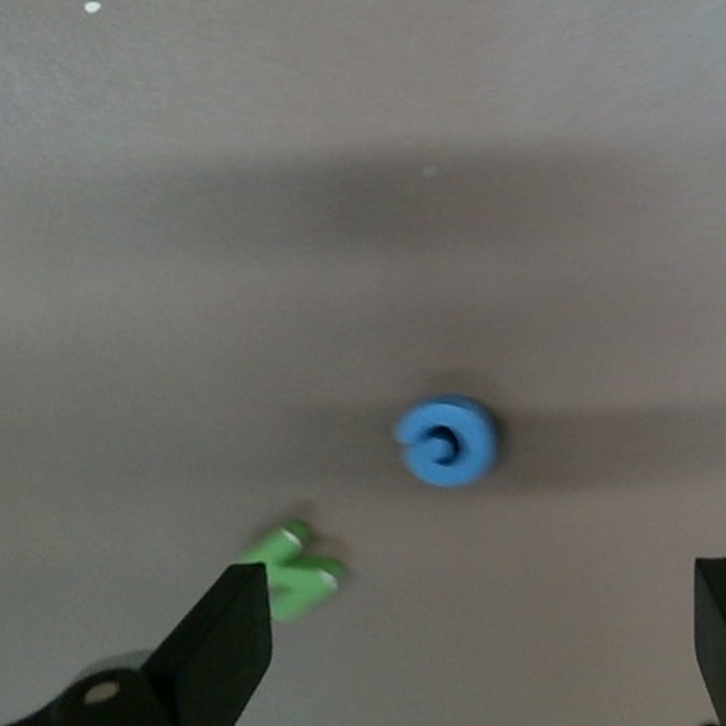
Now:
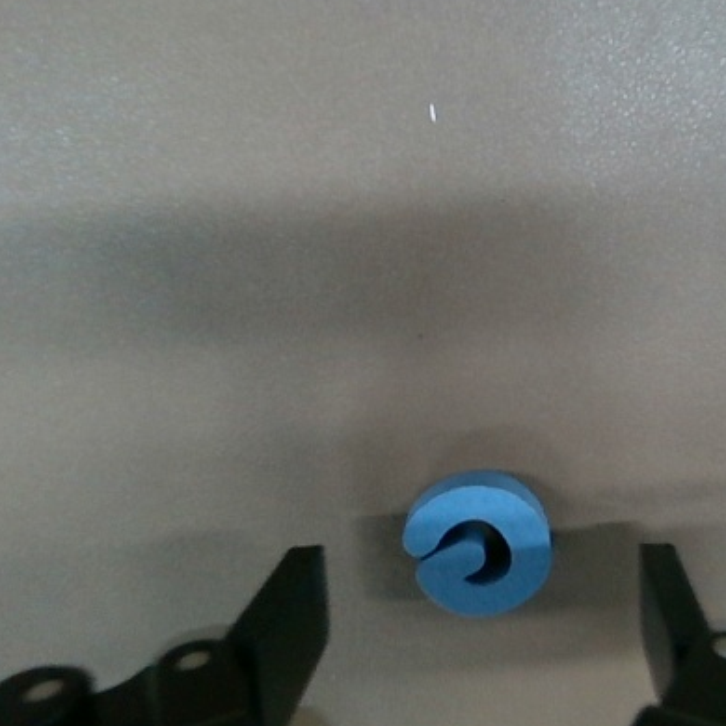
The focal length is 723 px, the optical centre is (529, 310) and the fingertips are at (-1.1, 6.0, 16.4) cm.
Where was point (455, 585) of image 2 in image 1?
[429, 463]
